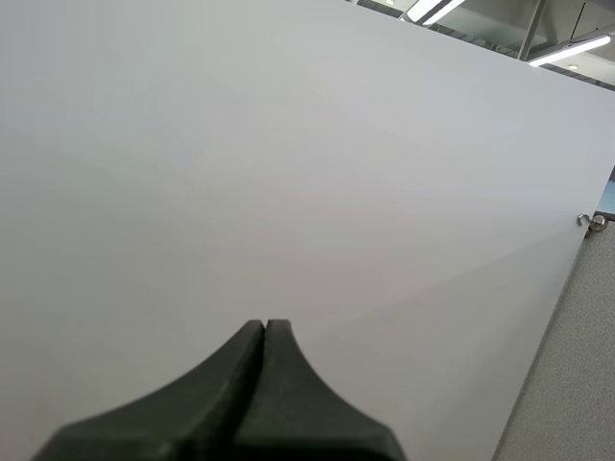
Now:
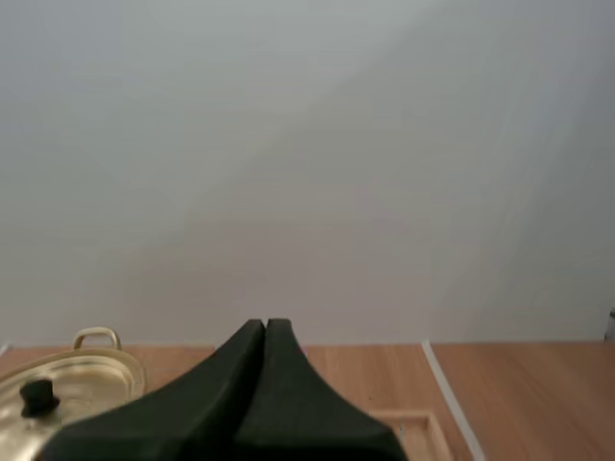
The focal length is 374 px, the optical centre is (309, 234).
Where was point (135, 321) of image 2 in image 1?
out of view
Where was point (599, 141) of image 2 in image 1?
[456, 443]
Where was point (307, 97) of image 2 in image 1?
hidden
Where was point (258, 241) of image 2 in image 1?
out of view
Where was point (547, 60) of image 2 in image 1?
[427, 381]
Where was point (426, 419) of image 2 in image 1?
out of view
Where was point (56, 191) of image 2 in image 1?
out of view
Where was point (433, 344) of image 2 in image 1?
out of view
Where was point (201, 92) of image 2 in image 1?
[129, 346]
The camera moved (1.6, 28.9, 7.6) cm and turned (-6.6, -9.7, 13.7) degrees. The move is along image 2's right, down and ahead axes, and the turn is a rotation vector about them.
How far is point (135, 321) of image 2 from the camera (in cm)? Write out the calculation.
In image 1: out of view, so can't triangulate
Depth ≈ 53.4 cm
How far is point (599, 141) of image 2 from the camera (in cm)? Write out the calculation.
In image 1: (456, 443)
Lens distortion: small
Without the rotation = (456, 443) rotated by (6.6, 9.7, -13.7) degrees = (568, 358)
Shift in y = 358 - 141 = 217 px
Pixels from centre = 358 - 234 = 124 px
Depth = (focal length · move down - pixels from centre · move ahead) / shift = (374 · 28.9 - 124 · 7.6) / 217 = (10808.6 - 942.4) / 217 = 9866.2 / 217 = 45.5 cm
